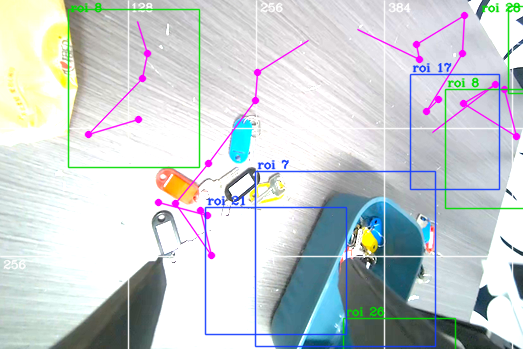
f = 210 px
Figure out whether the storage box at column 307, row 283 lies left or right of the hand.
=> Right
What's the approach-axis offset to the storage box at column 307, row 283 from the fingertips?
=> 10.1 cm
